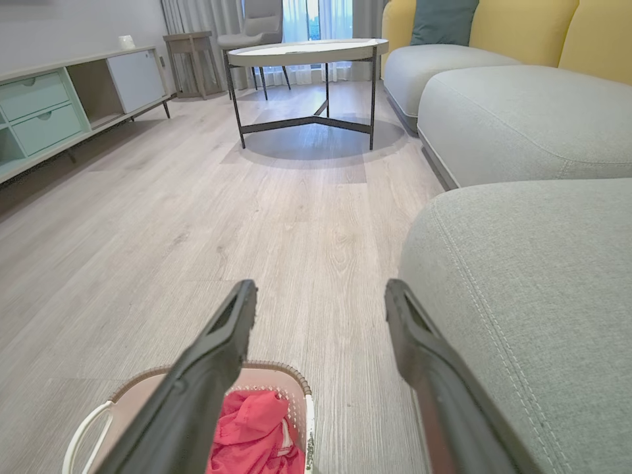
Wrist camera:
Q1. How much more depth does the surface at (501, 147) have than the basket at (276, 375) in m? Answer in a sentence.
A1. The surface at (501, 147) sits deeper in the scene than the basket at (276, 375), by 0.27 m.

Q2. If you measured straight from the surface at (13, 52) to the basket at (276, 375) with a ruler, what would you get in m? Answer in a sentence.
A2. The surface at (13, 52) and the basket at (276, 375) are 2.60 m apart.

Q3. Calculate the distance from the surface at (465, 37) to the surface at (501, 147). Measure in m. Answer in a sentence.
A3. The distance of the surface at (465, 37) from the surface at (501, 147) is about 2.24 m.

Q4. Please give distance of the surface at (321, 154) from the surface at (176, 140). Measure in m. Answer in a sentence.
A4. The straight-line distance between the surface at (321, 154) and the surface at (176, 140) is 1.03 m.

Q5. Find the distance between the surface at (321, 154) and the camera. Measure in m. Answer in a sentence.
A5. Relative to the camera, the surface at (321, 154) sits at a depth of 1.66 m.

